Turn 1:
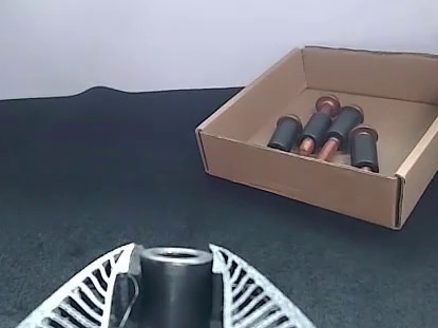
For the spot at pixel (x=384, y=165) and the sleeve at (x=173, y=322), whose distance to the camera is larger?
That would be the spot at pixel (x=384, y=165).
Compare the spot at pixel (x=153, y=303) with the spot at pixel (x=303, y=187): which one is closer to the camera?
The spot at pixel (x=153, y=303) sits closer.
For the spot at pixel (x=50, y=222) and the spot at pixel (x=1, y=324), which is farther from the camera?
That would be the spot at pixel (x=50, y=222).
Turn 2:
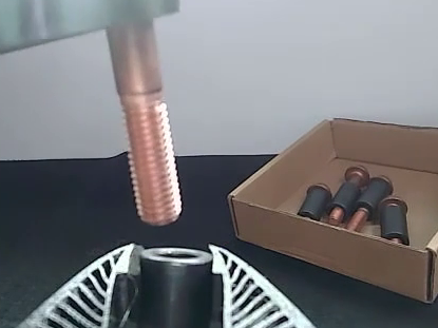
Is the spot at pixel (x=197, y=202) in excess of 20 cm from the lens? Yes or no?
Yes.
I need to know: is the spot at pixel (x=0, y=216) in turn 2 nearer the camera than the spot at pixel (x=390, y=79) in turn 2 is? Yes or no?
No.
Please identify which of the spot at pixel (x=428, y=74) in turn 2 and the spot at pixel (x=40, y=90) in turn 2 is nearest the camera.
It looks like the spot at pixel (x=428, y=74) in turn 2 is nearer.
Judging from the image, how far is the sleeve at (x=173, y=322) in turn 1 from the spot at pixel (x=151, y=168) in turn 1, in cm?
I'd say 30.5 cm.
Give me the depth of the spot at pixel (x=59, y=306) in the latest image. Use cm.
It's about 10.1 cm away.
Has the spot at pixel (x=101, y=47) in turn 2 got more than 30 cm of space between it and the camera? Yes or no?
Yes.
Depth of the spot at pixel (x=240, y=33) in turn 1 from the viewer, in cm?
The depth is 47.3 cm.
